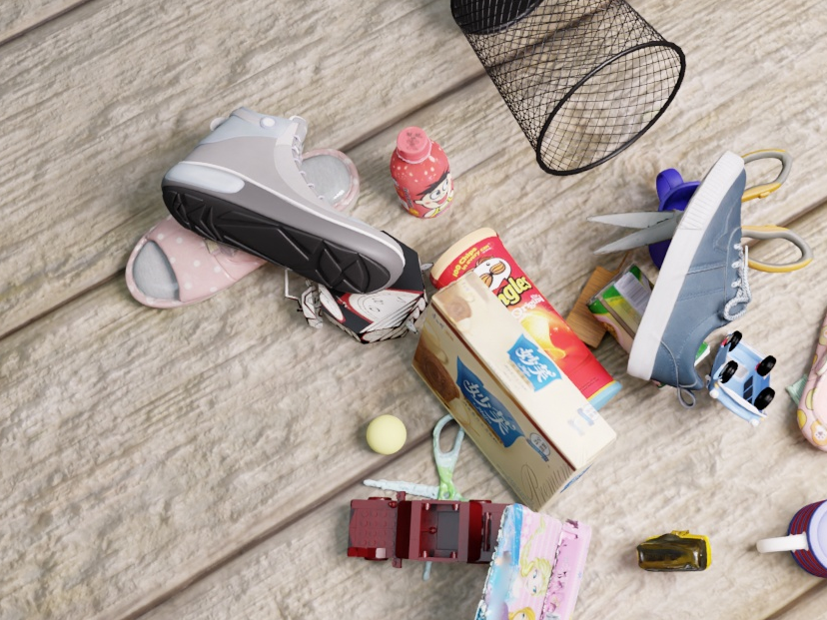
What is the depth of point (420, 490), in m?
0.920
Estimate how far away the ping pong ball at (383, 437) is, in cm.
93.1
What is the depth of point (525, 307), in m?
0.892
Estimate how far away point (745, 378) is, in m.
0.872
